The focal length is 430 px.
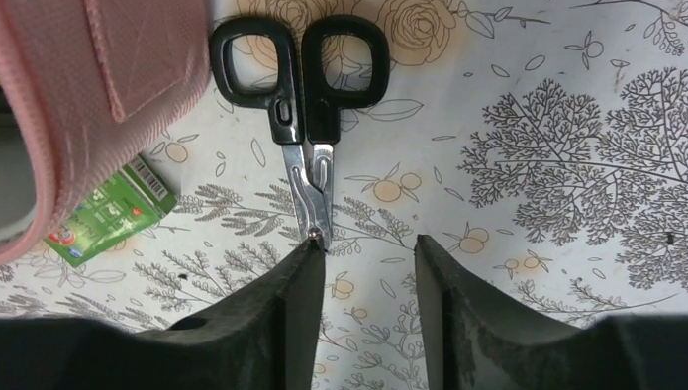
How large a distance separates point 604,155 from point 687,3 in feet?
0.187

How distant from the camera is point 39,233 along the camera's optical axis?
0.100 m

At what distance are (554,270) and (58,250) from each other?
0.225 meters

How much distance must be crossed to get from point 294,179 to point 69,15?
0.347ft

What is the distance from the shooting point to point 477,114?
0.159 meters

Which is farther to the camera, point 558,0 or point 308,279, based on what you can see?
point 558,0

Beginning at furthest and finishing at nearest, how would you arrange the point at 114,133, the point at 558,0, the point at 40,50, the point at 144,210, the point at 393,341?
the point at 393,341 → the point at 144,210 → the point at 558,0 → the point at 114,133 → the point at 40,50

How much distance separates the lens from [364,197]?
18.5 cm

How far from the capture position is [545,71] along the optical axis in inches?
5.80

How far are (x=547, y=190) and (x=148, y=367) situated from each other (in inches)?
6.60

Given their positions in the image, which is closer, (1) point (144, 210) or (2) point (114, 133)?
(2) point (114, 133)

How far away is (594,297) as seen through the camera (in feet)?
0.660

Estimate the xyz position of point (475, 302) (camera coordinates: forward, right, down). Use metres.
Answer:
(0.084, 0.026, 0.021)

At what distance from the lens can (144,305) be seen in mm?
237

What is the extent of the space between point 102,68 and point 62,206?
0.032 meters

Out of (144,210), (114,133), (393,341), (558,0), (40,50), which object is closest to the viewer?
(40,50)

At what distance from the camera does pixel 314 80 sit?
0.511 ft

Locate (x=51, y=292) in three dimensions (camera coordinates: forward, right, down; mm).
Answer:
(239, -157, 53)

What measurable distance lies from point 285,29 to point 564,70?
0.326 ft

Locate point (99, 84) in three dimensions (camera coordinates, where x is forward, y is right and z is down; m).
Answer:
(0.098, -0.054, -0.025)

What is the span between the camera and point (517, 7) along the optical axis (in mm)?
137

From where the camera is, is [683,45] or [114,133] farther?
[683,45]

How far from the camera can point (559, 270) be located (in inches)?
7.66
